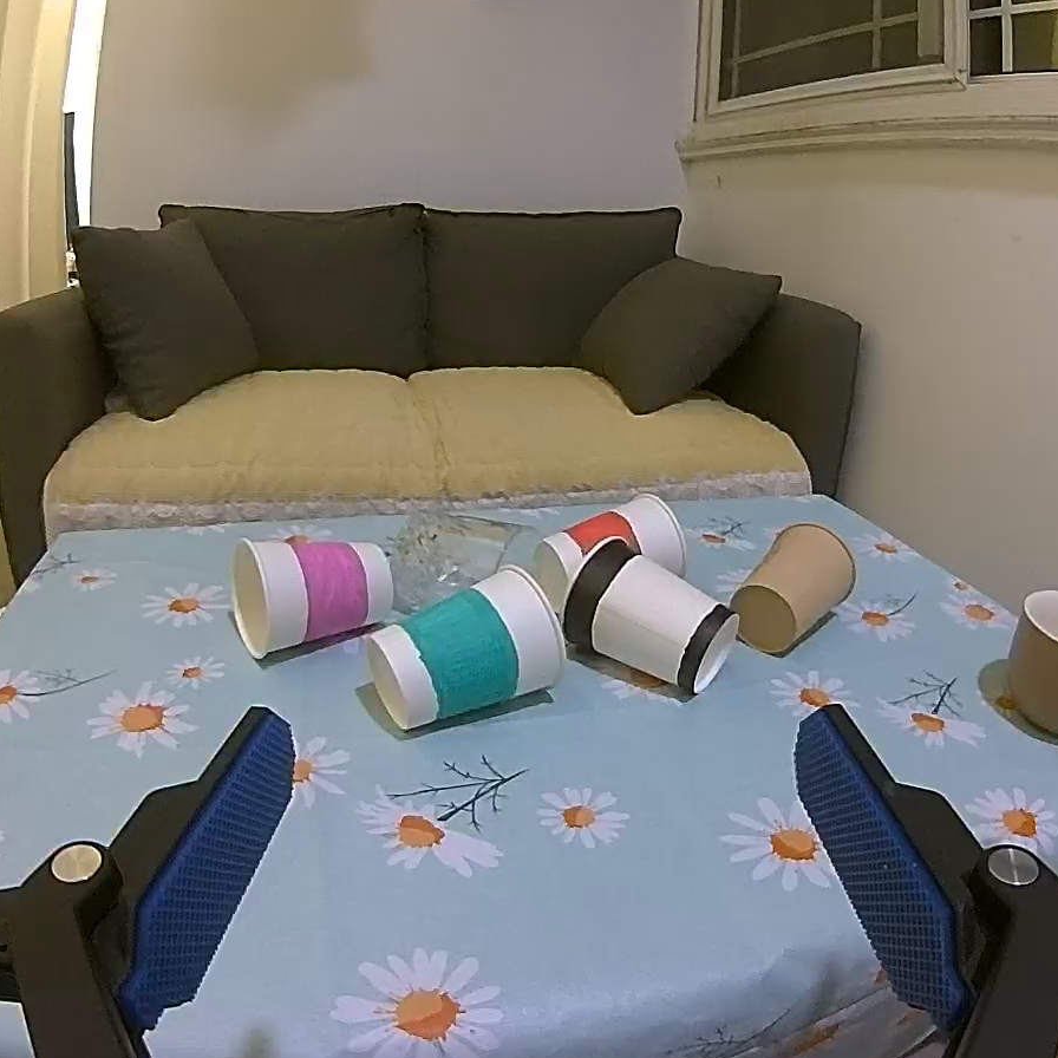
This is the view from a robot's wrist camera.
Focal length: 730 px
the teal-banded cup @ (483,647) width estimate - 0.060 m
